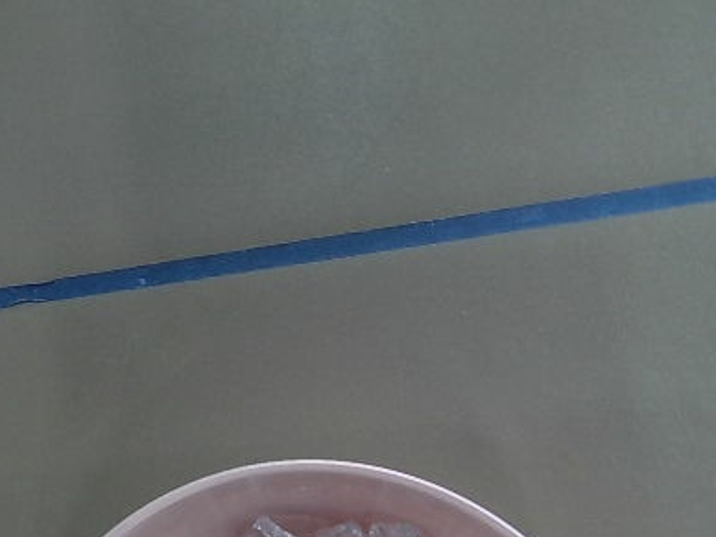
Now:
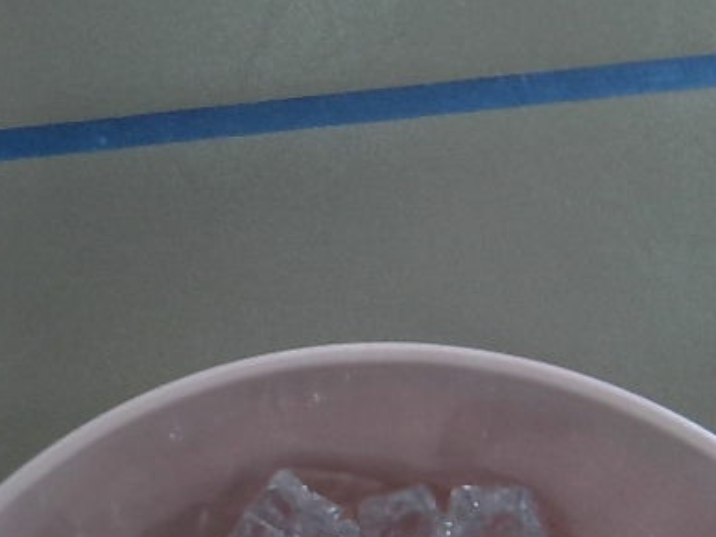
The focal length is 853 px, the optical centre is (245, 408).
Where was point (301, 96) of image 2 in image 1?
[277, 244]
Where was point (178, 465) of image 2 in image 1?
[192, 524]
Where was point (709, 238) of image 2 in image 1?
[563, 334]
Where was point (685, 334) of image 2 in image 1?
[546, 403]
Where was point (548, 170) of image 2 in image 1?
[450, 290]
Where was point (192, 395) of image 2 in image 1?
[194, 493]
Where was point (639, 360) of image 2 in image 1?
[514, 422]
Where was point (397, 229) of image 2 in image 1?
[346, 336]
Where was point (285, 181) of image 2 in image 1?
[267, 305]
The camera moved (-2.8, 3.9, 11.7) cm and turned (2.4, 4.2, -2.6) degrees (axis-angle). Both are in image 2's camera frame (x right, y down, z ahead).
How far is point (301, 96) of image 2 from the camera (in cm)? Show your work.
In image 1: (277, 244)
Lens distortion: small
With the camera's turn undone = (277, 244) rotated by (-2.4, -4.2, 2.6) degrees = (221, 281)
Disparity in y = 281 - 96 = 185 px
Pixels from centre = 281 - 408 = -127 px
Depth = (focal length · move down - pixels from centre · move ahead) / disparity = (853 · 3.9 - (-127) · 11.7) / 185 = (3326.7 - (-1485.9)) / 185 = 4812.6 / 185 = 26.0 cm
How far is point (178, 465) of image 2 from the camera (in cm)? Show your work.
In image 1: (192, 524)
Lens distortion: small
With the camera's turn undone = (192, 524) rotated by (-2.4, -4.2, 2.6) degrees = (122, 558)
Disparity in y = 558 - 465 = 93 px
Pixels from centre = 558 - 408 = 150 px
Depth = (focal length · move down - pixels from centre · move ahead) / disparity = (853 · 3.9 - 150 · 11.7) / 93 = (3326.7 - 1755) / 93 = 1571.7 / 93 = 16.9 cm
